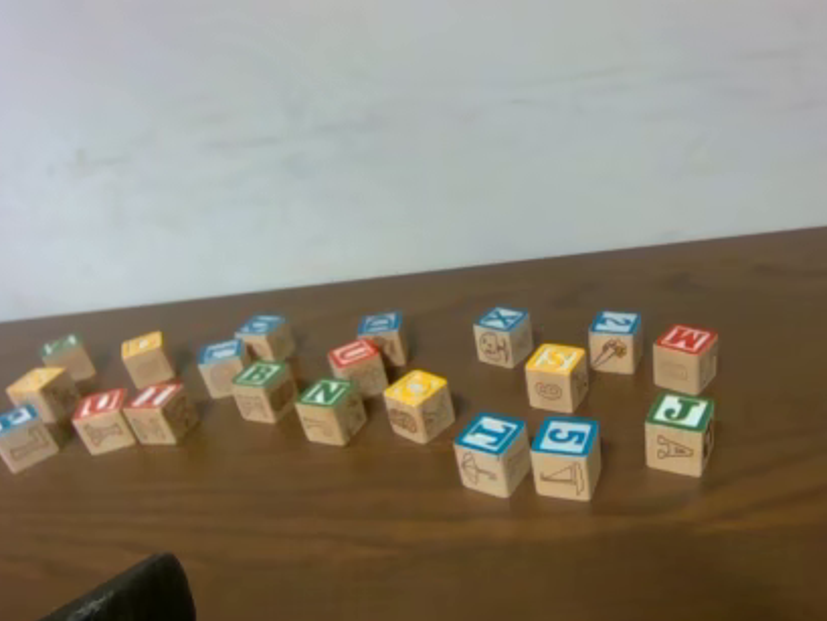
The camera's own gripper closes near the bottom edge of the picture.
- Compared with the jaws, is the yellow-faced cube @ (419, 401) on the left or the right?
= left
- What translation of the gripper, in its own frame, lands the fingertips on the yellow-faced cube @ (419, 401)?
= 52 millimeters to the left, 111 millimeters down, 269 millimeters forward
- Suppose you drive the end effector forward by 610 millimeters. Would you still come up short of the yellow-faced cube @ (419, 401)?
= No
